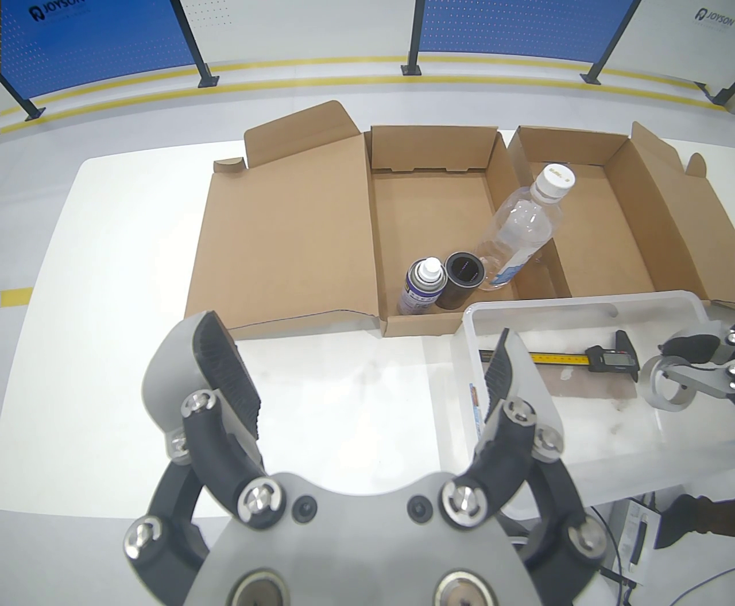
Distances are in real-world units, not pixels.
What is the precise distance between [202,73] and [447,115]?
5.857 ft

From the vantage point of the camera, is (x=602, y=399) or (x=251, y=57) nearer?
(x=602, y=399)

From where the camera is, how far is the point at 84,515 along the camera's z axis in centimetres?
29.5

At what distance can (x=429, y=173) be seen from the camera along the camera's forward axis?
47.3 cm

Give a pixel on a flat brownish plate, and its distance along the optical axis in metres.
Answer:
(585, 384), 0.351 metres

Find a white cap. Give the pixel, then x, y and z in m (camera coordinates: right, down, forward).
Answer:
(556,181), at (0.173, -0.120, 0.236)

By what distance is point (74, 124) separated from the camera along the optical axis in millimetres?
1740

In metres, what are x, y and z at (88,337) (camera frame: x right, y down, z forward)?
(-0.390, 0.031, 0.370)

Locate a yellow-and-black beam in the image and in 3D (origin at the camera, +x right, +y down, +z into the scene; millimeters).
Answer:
[608, 359], at (324, 57, 345)

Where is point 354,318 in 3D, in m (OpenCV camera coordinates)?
(-0.009, 0.003, 0.313)

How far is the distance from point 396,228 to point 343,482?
1.180ft

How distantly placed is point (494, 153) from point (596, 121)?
7.365ft

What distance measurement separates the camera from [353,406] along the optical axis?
343 mm

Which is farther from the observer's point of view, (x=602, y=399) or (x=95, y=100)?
(x=95, y=100)

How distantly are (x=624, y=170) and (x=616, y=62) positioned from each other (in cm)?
274.9

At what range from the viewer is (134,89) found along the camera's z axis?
1.832m

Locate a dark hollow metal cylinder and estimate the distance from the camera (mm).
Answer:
(460,280), 323 mm

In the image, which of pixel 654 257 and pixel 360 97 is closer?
pixel 654 257

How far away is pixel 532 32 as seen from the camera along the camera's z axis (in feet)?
5.765

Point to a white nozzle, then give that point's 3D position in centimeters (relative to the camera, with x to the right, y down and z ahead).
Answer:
[431, 268], at (7.3, -5.0, 28.8)

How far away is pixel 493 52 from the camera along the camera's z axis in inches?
74.58

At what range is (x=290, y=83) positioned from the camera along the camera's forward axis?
1.884 m
